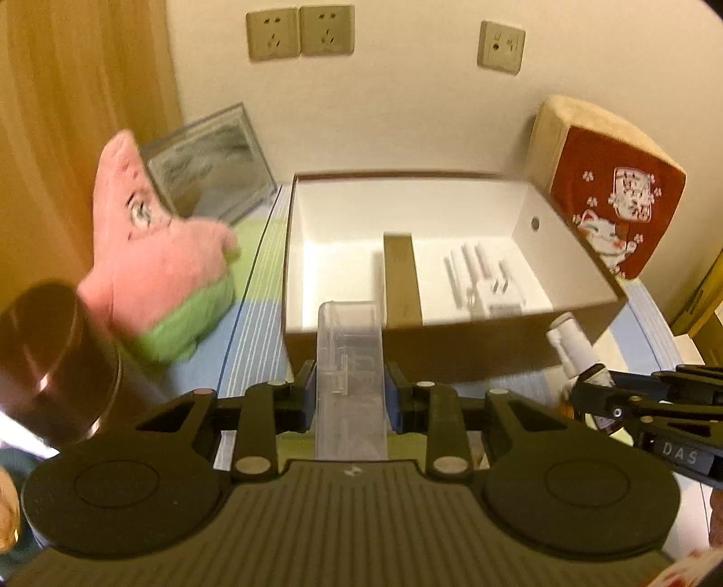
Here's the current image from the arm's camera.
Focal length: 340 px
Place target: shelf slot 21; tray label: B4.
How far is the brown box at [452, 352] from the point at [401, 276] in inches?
4.4 in
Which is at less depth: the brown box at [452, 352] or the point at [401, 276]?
The brown box
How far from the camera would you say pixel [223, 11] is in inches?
14.3 in
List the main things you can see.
There is a plush toy, a picture frame, an open box, a patterned cube, wall sockets, a shiny brown rounded object, a clear plastic object and a black gripper.
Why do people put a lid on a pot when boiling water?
A lid keeps the heat in so the water boils faster.
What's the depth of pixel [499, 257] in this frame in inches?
18.4 in
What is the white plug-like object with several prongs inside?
The open box.
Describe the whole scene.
A black gripper holds a clear plastic object in front of an open box with a white interior on a striped surface. A pink and green plush toy sits to the left, and a cube with a red patterned side is at the right. Sockets are mounted on the pale wall behind.
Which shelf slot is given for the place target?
The place target is shelf slot 21.
